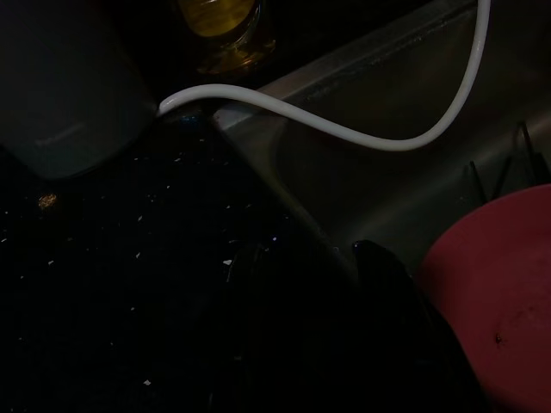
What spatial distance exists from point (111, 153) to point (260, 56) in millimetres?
159

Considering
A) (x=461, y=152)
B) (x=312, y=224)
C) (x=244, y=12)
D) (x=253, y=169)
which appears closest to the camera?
(x=312, y=224)

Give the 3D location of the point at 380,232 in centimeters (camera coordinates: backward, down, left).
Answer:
(-40.7, 3.2, -11.7)

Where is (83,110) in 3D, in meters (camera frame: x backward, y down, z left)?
(-0.221, -0.060, 0.124)

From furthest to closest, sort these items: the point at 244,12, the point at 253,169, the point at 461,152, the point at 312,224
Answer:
the point at 461,152
the point at 244,12
the point at 253,169
the point at 312,224

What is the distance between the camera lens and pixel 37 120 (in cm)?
21.2

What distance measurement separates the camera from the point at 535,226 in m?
0.235

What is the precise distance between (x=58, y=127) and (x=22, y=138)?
0.080 ft

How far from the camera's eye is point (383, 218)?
0.410 metres

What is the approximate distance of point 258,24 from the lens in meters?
0.312

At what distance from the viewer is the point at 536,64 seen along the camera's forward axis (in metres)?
0.422

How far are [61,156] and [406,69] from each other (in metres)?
0.308

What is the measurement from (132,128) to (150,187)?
0.060 m

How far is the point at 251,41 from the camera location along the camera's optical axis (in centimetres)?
31.4

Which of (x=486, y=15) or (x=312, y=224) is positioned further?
(x=486, y=15)

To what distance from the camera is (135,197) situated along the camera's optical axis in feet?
0.695

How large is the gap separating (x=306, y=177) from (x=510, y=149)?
300 mm

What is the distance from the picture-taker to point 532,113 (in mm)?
459

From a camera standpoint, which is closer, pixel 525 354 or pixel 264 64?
pixel 525 354

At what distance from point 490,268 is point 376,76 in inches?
7.70

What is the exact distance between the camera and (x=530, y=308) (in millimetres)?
240

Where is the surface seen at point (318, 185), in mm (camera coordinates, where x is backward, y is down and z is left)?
(-353, -20, -39)

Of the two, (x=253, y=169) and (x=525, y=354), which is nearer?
(x=253, y=169)
